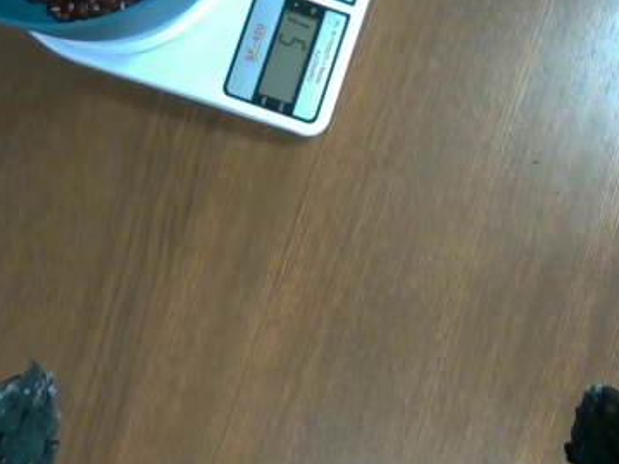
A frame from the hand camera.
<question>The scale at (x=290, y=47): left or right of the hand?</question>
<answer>left</answer>
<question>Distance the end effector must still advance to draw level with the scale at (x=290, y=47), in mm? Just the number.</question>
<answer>260</answer>
